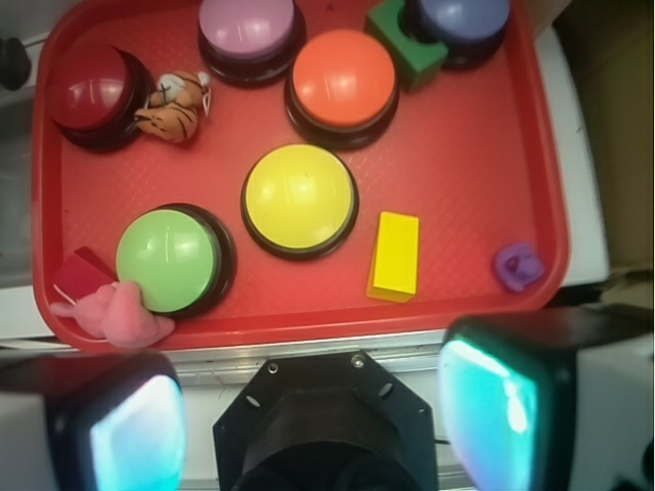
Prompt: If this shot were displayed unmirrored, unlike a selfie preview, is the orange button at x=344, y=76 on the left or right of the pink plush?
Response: right

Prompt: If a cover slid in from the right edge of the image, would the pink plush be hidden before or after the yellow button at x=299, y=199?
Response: after

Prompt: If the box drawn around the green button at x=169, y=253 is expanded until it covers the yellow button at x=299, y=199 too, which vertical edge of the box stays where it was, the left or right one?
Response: left

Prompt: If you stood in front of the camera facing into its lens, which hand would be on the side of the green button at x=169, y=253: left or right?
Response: right

